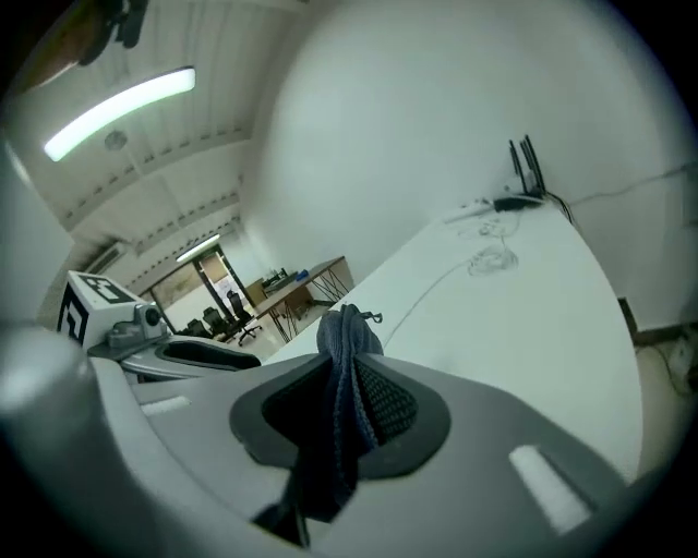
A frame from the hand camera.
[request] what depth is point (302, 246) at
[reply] It's about 212.9 centimetres away.
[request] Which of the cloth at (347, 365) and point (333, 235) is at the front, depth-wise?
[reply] I'd say the cloth at (347, 365).
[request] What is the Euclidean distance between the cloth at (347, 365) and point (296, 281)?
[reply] 176.9 centimetres or so.
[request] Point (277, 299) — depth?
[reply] Around 141.1 centimetres.
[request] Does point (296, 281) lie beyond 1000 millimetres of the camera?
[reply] Yes.
